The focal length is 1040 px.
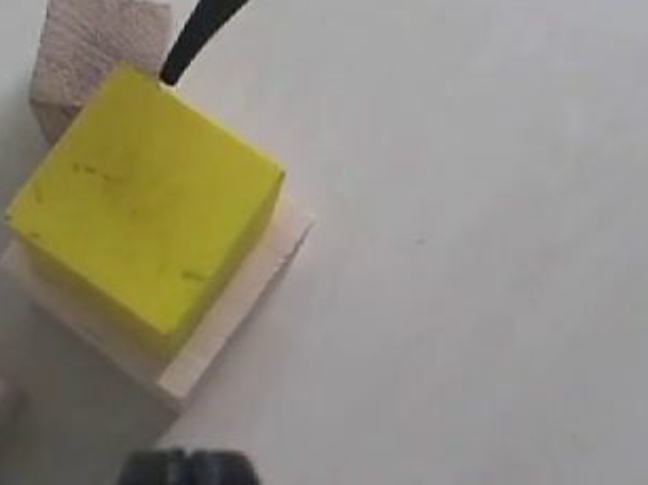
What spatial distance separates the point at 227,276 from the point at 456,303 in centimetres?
14.3

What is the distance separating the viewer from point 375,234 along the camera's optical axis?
0.446 meters

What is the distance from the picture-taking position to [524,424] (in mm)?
436

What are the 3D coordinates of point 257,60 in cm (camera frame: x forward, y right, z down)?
(45.6, -2.9, -8.0)

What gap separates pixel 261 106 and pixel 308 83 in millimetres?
23

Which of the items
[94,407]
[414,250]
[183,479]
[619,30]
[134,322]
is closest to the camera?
[183,479]

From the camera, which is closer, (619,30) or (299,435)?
(299,435)

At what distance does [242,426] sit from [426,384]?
0.077 meters

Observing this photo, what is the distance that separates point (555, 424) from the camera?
0.438m

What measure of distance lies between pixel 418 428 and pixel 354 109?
5.44 inches

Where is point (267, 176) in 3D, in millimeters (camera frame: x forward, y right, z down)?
(298, -16, -19)

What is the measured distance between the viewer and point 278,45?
0.459 meters

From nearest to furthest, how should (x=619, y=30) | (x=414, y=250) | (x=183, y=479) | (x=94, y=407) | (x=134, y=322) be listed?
1. (x=183, y=479)
2. (x=134, y=322)
3. (x=94, y=407)
4. (x=414, y=250)
5. (x=619, y=30)

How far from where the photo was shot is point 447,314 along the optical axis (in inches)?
17.41

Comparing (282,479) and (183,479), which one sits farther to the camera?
(282,479)

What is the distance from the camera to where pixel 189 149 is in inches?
11.68

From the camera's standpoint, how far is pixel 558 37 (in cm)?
47.7

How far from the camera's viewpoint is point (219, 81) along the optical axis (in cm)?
45.2

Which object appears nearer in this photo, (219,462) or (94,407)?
(219,462)

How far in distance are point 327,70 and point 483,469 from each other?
0.179m

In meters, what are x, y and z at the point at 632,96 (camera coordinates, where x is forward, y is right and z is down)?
(0.475, 0.131, -0.063)

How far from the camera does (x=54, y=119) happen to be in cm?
40.7

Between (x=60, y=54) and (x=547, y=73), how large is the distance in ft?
0.697
